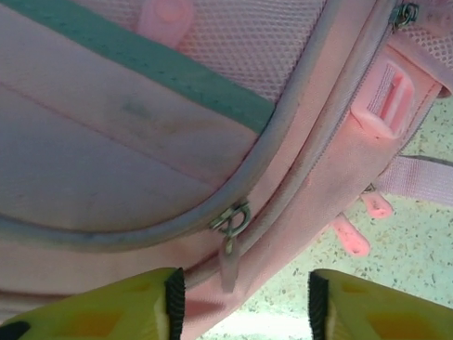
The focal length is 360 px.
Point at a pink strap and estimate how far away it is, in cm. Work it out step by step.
Pixel: (410, 177)
Edges: (437, 202), (445, 165)
Size in the image = √((445 − 437)² + (202 − 165)²) = 38 px
Real size ≈ 2.6 cm
Depth = focal length × real size / size in the image = 360 × 2.6 / 38 = 24.6 cm
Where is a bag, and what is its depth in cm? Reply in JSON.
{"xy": [167, 99], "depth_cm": 9.5}
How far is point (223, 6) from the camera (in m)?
0.101
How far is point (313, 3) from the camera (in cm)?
11.0
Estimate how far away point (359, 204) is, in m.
0.228
